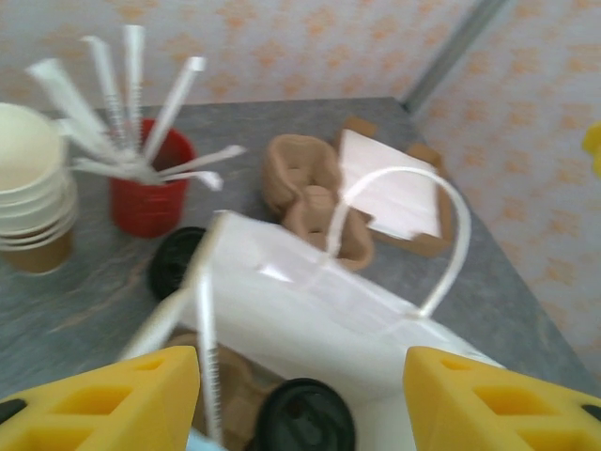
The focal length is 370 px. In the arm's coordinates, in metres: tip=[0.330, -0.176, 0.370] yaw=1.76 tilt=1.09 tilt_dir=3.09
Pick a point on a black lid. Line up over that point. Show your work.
Black lid: pixel (303, 415)
Where the gripper would land: (163, 443)
Error right in the picture: about 0.098 m
Error up in the picture: about 0.016 m
Picture right, in the arm's axes = (cos(yaw), sin(yaw)) = (cos(1.76), sin(1.76)) = (-0.188, 0.982)
Picture up, in the arm's axes = (-sin(yaw), cos(yaw)) = (-0.982, -0.188)
Move = error right * picture right + error up * picture up = 0.098 * (-0.188, 0.982) + 0.016 * (-0.982, -0.188) = (-0.034, 0.093) m
New position = tip + move = (0.330, -0.176) + (-0.034, 0.093) = (0.296, -0.083) m
Length of the move = sqrt((-0.034)^2 + 0.093^2) = 0.099 m
Lined up already (within 0.02 m)? 0.099 >= 0.02, so no
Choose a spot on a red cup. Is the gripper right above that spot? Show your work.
Red cup: pixel (145, 210)
Where the gripper would land: (163, 443)
Error right in the picture: about -0.068 m
Error up in the picture: about 0.222 m
Picture right, in the arm's axes = (cos(yaw), sin(yaw)) = (cos(1.76), sin(1.76)) = (-0.188, 0.982)
Picture up, in the arm's axes = (-sin(yaw), cos(yaw)) = (-0.982, -0.188)
Move = error right * picture right + error up * picture up = -0.068 * (-0.188, 0.982) + 0.222 * (-0.982, -0.188) = (-0.205, -0.109) m
New position = tip + move = (0.330, -0.176) + (-0.205, -0.109) = (0.125, -0.285) m
Length of the move = sqrt((-0.205)^2 + (-0.109)^2) = 0.232 m
Lined up (within 0.02 m)? 0.232 >= 0.02, so no
